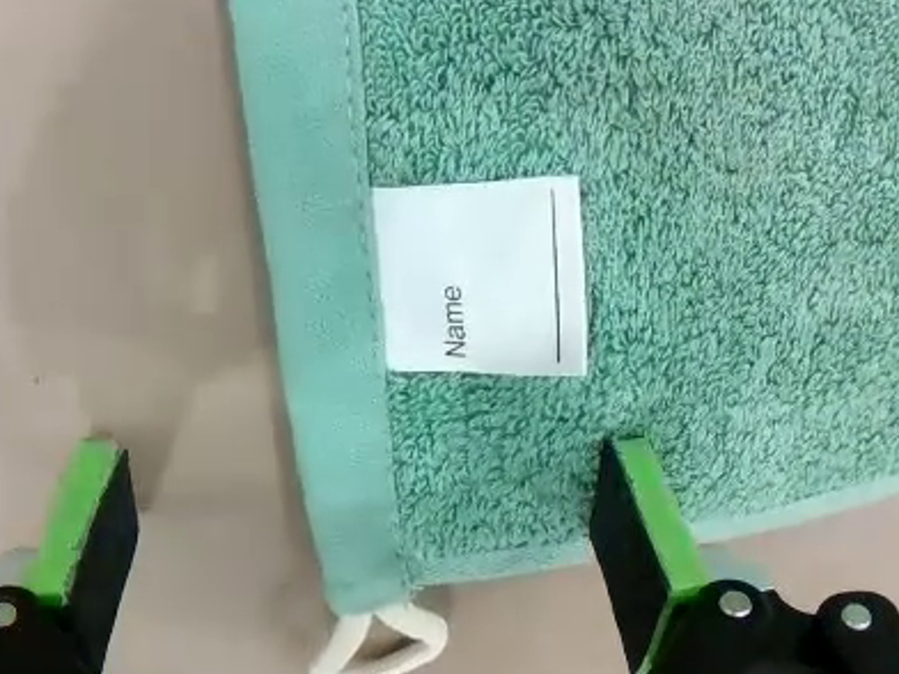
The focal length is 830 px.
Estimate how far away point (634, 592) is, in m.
0.109
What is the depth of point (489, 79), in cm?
12.0
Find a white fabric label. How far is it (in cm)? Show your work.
Position in the image: (482, 285)
Opposite edges: (381, 288), (584, 274)
Span in pixels = √((584 - 381)² + (288 - 274)²) = 203 px
Real span ≈ 3.3 cm
Distance = focal length · real span / span in pixels = 830 · 3.3 / 203 = 13.5 cm
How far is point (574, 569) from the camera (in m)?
0.155
